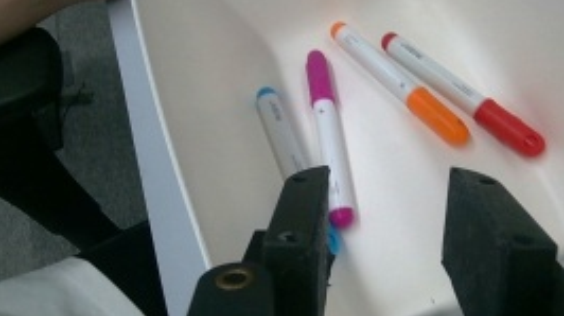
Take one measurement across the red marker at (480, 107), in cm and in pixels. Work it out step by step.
True size ≈ 13.2 cm
Edge pixels: (385, 36), (539, 151)
Apparent size = √((539 − 385)² + (151 − 36)²) = 192 px
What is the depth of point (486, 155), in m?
0.293
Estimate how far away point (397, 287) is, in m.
0.270
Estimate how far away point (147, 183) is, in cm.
33.8
